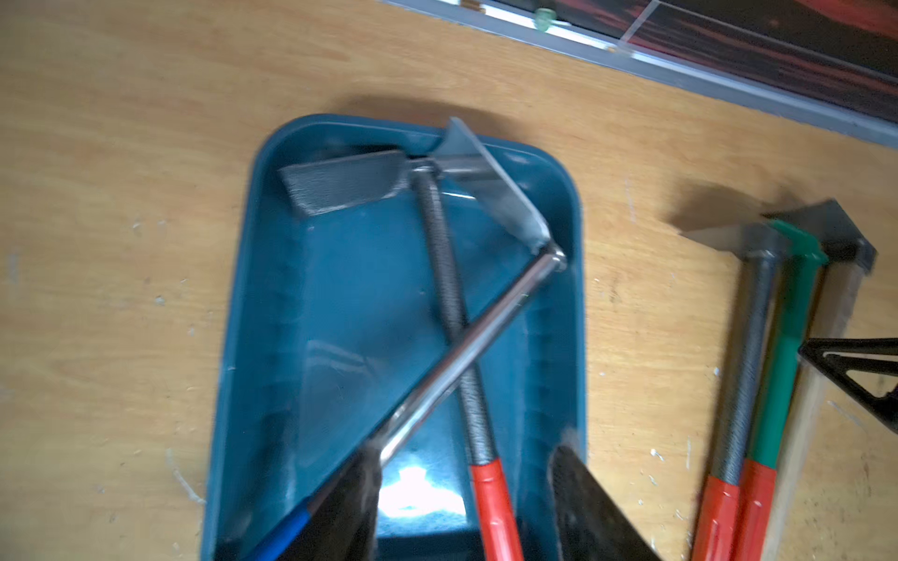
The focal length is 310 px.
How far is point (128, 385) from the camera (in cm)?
24.9
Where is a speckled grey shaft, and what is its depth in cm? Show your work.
Pixel: (740, 372)
Edges: (723, 481), (760, 255)
Size in the image = √((760 - 723)² + (481 - 255)²) = 229 px
True size ≈ 22.2 cm
Distance = focal length · true size / size in the image = 310 · 22.2 / 229 = 30.1 cm
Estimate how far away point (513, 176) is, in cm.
27.7
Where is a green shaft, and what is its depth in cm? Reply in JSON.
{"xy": [800, 271], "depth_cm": 34.8}
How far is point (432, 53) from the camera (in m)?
0.331
